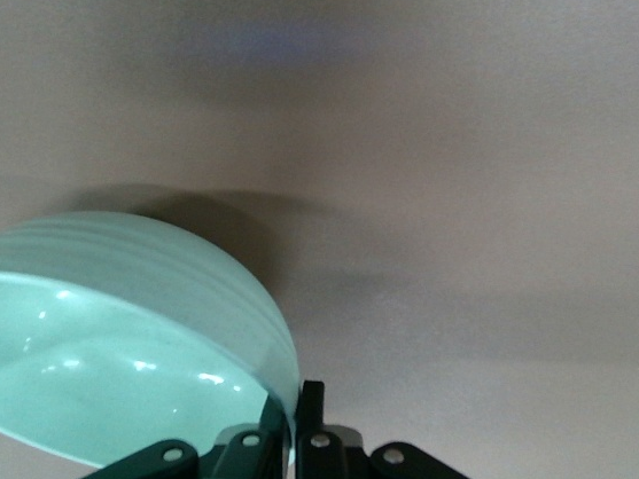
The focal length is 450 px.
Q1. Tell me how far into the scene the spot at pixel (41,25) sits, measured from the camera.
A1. 141mm.

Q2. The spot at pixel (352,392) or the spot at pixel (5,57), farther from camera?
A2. The spot at pixel (352,392).

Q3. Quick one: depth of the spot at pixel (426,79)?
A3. 136mm.

